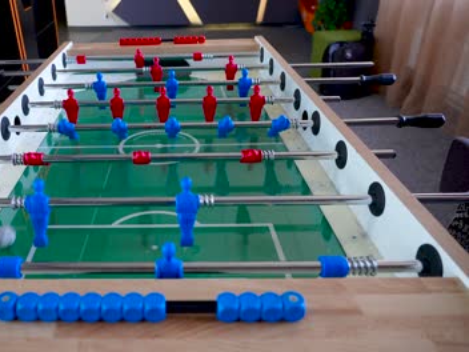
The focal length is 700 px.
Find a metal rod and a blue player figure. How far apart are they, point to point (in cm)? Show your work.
Metal rod: at (125, 158), depth ≈ 136.9 cm
Blue player figure: at (39, 214), depth ≈ 117.0 cm
Difference in the image plane ≈ 16.7 cm
Depth difference = 136.9 − 117.0 = 19.9 cm
Distance = √(difference in the image plane² + depth difference²) = √(16.7² + 19.9²) = 26.0 cm
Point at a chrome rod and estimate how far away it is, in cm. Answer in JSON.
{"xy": [149, 270], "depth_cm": 104.3}
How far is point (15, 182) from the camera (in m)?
1.471
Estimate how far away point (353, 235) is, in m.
1.269
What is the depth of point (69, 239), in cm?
133.1
